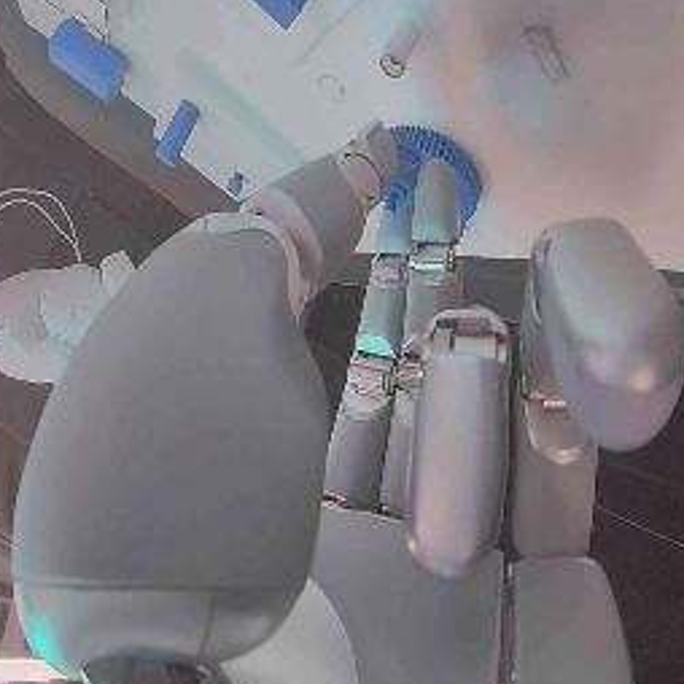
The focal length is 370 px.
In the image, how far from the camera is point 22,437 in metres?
1.055

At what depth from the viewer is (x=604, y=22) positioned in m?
0.073

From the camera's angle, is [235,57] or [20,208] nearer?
[235,57]

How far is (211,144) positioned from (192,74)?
69 millimetres

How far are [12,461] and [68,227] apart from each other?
30.53 inches

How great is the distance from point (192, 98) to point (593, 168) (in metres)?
0.238

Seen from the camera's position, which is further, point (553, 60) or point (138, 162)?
point (138, 162)

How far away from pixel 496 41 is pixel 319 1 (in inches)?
2.50

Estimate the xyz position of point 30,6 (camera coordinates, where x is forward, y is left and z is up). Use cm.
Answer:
(18.5, 26.8, 22.8)

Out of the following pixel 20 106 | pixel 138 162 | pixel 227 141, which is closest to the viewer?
pixel 227 141

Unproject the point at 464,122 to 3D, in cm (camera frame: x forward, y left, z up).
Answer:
(13.5, -5.2, 7.1)

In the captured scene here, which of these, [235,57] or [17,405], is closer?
[235,57]

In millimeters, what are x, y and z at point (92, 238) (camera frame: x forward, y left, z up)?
(1071, 877, 279)

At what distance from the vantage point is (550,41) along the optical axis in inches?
3.46

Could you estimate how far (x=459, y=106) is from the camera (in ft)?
0.425

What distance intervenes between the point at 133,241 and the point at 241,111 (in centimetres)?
115.7

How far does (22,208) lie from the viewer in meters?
0.945

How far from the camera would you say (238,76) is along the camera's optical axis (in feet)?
0.581

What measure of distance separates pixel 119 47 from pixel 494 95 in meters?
0.264

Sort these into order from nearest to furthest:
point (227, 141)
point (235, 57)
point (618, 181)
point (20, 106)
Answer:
point (618, 181)
point (235, 57)
point (227, 141)
point (20, 106)

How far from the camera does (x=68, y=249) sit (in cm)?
104.3

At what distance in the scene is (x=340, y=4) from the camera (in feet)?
0.340

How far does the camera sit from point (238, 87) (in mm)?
187
